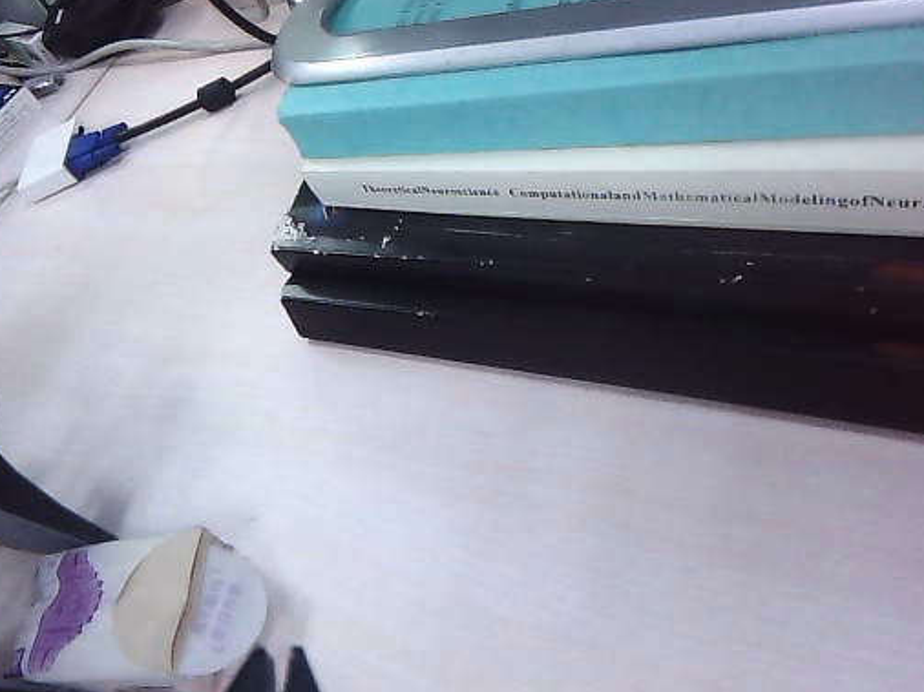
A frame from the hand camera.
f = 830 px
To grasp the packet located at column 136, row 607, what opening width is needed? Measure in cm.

About 5.1 cm

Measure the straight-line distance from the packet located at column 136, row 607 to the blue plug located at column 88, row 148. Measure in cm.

About 35.8 cm

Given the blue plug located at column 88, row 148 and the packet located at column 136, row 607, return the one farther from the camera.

The blue plug

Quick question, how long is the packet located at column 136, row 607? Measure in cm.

About 9.0 cm

